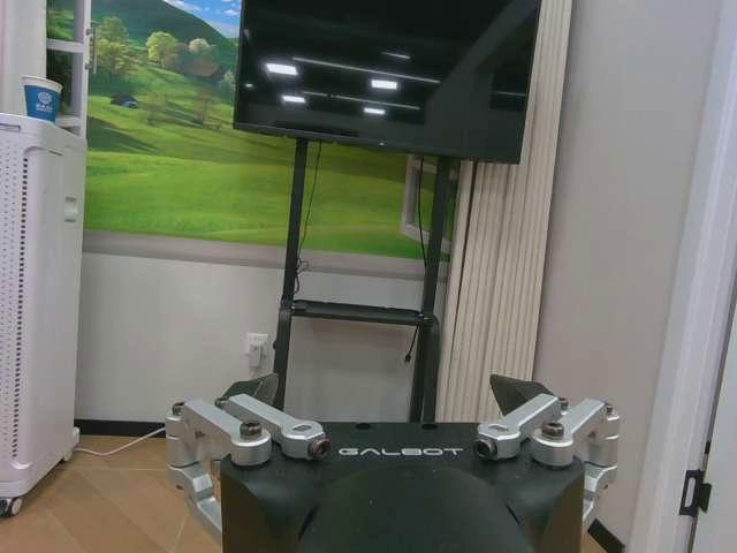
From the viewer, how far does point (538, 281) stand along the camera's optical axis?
1691 mm

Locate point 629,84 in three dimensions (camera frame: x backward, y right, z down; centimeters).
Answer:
(-137.8, 82.7, -60.8)

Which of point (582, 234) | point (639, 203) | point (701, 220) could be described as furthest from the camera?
point (582, 234)

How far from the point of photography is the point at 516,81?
1.469 meters

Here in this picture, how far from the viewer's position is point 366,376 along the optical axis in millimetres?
1794

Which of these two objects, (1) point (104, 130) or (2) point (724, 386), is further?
(1) point (104, 130)

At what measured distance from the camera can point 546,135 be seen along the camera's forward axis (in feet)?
5.369

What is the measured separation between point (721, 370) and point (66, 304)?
70.80 inches

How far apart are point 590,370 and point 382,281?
0.780m

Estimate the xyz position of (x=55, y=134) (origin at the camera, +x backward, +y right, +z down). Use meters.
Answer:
(-1.165, -0.799, -0.384)

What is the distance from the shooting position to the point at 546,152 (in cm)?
164.2

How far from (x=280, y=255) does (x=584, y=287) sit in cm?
107.4

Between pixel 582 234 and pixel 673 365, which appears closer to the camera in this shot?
pixel 673 365

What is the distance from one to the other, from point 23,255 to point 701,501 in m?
1.844

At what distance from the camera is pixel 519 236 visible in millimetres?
1661

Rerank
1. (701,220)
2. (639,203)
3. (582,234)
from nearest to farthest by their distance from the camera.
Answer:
1. (701,220)
2. (639,203)
3. (582,234)

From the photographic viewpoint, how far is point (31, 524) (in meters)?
1.177

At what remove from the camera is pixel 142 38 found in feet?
5.011

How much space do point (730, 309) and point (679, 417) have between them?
0.983ft

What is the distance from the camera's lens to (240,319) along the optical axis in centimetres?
169.2

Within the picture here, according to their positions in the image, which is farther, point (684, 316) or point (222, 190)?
point (222, 190)

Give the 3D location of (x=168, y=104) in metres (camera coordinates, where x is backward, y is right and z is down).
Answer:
(-1.563, -0.675, -0.618)

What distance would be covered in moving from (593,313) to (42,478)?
173.5 centimetres
